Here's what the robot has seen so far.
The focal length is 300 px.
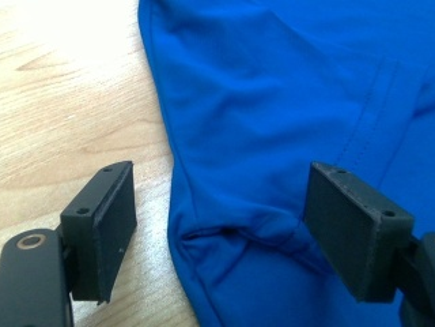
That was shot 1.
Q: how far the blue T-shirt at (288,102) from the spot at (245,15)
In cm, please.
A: 5.2 cm
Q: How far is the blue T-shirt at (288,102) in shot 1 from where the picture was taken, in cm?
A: 13.4 cm
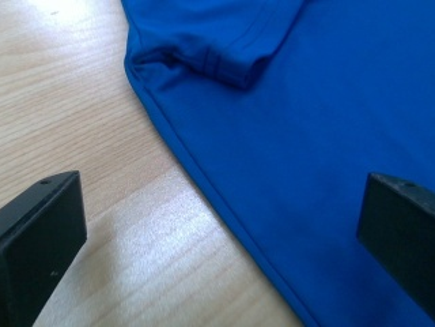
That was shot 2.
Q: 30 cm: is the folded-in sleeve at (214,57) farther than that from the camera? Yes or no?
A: no
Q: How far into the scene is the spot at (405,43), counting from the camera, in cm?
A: 16.3 cm
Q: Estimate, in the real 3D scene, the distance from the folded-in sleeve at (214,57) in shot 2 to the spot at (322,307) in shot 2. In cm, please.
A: 10.8 cm
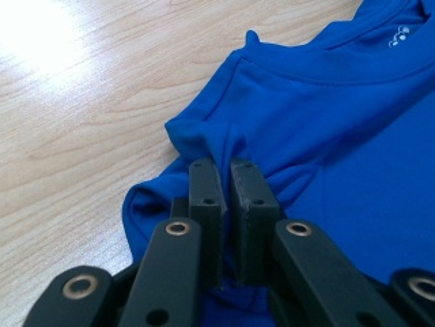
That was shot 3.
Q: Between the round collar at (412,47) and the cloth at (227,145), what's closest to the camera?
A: the cloth
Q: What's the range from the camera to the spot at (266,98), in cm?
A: 13.1 cm
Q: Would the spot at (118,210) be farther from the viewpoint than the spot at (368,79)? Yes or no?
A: no
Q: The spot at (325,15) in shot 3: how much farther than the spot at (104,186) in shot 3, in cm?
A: 7.5 cm
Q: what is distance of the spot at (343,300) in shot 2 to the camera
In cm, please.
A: 9.8 cm
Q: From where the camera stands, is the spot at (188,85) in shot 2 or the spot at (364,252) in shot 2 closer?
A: the spot at (364,252) in shot 2
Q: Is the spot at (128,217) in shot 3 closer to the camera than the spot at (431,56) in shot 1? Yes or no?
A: yes
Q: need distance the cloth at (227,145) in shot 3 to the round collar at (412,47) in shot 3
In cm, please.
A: 13.6 cm
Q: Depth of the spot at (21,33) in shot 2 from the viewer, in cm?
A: 15.0 cm
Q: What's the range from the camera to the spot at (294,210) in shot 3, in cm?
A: 10.0 cm
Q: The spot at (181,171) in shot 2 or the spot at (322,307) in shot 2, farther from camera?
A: the spot at (181,171) in shot 2
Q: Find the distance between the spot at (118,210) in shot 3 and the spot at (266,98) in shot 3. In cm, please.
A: 7.8 cm
